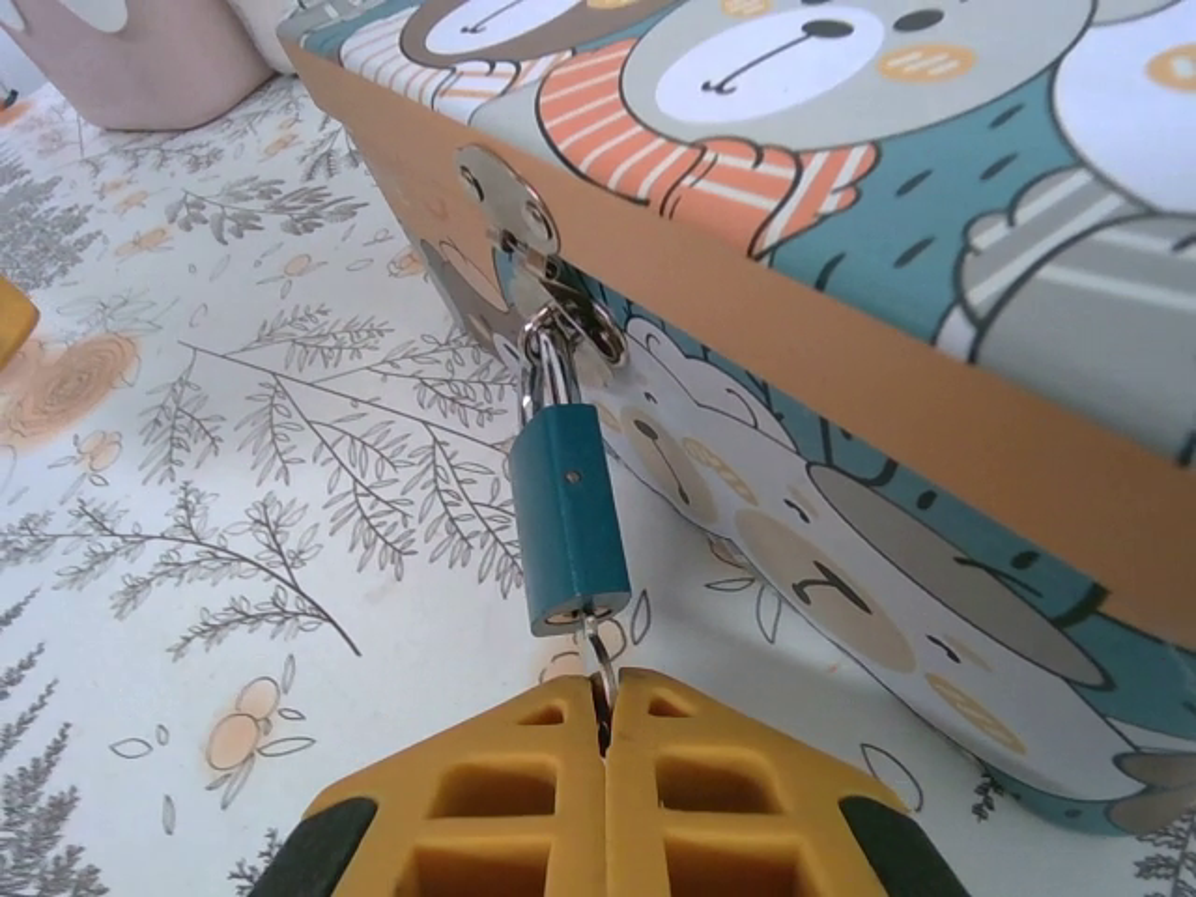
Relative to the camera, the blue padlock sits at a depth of nine centimetres.
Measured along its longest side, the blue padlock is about four centimetres.
